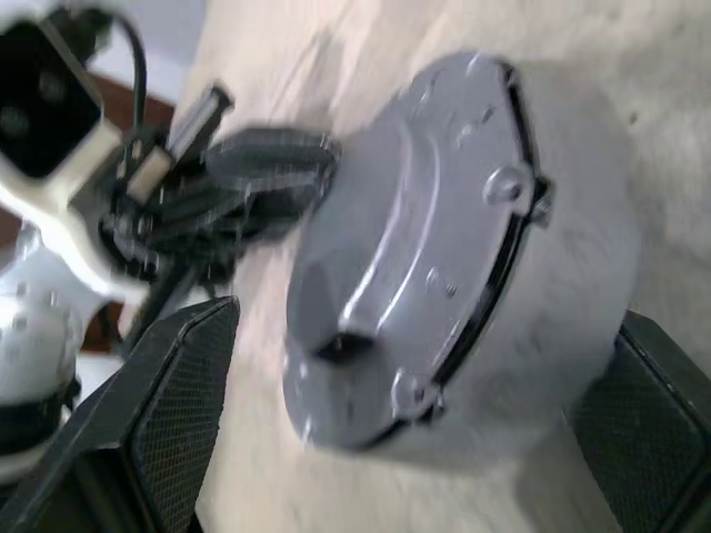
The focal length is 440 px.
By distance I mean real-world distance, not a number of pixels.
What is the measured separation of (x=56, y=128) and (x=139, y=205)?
1.46 inches

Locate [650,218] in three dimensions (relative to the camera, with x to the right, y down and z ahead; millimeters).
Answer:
(59, -9, 85)

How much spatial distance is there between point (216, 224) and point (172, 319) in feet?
0.232

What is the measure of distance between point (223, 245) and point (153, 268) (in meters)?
0.038

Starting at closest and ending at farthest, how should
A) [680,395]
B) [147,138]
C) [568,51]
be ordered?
[680,395], [568,51], [147,138]

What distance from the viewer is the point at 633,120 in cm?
9.1

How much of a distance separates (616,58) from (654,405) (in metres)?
0.076

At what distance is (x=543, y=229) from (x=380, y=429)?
4.1 centimetres

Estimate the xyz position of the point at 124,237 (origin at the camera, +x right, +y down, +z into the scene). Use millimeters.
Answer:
(-84, -11, 162)

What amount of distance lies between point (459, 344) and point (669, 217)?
0.176ft

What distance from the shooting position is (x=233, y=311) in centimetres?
9.8

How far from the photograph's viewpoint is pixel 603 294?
0.070 m

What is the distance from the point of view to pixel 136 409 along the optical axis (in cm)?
6.1

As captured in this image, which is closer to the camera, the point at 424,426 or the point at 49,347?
the point at 424,426

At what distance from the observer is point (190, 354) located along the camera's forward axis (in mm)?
74

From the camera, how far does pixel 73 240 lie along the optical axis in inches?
6.23

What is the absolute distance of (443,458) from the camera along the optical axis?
0.250 feet

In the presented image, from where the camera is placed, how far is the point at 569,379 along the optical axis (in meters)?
0.074

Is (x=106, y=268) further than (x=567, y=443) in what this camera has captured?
Yes

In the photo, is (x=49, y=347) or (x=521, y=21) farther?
(x=49, y=347)

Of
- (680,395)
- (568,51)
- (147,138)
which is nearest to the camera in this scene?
(680,395)

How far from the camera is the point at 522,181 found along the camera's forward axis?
0.064m

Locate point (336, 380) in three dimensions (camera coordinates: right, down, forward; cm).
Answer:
(-0.3, 2.3, 8.8)
